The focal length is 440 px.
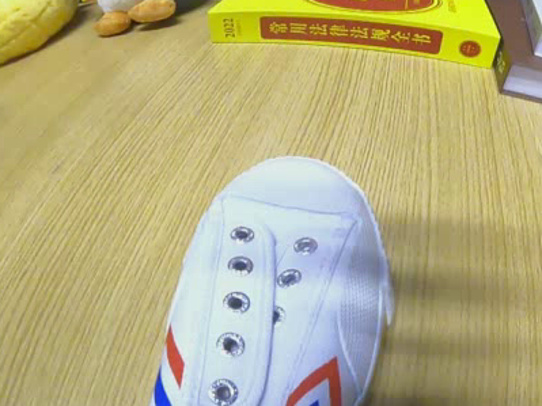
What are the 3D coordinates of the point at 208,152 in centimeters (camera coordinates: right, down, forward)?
(-4.2, -3.9, 29.4)

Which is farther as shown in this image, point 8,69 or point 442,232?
point 8,69

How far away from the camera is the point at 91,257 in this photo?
0.797 ft

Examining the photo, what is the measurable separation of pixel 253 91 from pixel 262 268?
22.0cm

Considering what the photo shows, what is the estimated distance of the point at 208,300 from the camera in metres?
0.155

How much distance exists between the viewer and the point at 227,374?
136 mm

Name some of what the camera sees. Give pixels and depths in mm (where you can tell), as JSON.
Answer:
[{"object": "white canvas shoe", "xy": [276, 319], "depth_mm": 150}, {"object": "thick yellow book", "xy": [357, 14], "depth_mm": 356}, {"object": "yellow bread-shaped toy", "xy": [15, 21]}]

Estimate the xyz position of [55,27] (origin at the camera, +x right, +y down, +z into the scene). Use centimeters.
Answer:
(-28.9, -27.9, 49.7)

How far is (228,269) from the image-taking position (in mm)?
163

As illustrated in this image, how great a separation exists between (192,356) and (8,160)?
29.2 centimetres

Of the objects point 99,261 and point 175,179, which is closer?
point 99,261

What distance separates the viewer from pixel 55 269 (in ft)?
0.788

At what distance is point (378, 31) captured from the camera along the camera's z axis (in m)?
0.361

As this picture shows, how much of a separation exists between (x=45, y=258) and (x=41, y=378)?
85 millimetres

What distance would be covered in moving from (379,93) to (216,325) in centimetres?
25.1

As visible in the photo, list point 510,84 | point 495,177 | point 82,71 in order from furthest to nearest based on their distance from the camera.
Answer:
point 82,71 > point 510,84 > point 495,177

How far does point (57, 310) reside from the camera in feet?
0.723

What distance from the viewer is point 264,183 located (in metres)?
0.197
